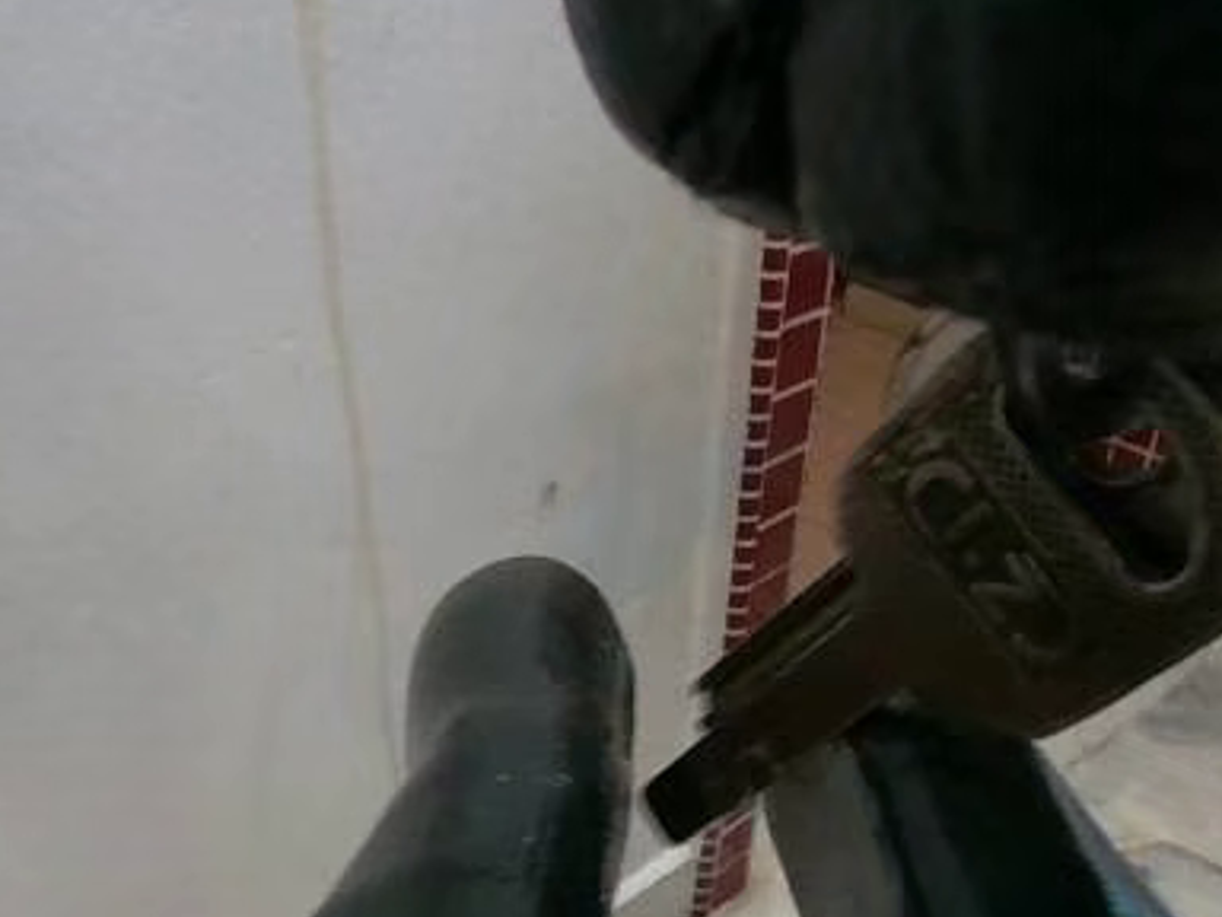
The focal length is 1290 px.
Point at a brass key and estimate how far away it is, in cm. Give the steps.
Location: (1013, 590)
Edges: (863, 446), (1038, 738)
Apparent size = sqrt((1038 - 863)^2 + (738 - 446)^2) = 340 px
Real size: about 2.0 cm
Distance = focal length * real size / apparent size = 1290 * 2.0 / 340 = 7.6 cm
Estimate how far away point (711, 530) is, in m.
0.935
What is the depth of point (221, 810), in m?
0.716
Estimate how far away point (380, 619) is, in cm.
73.9
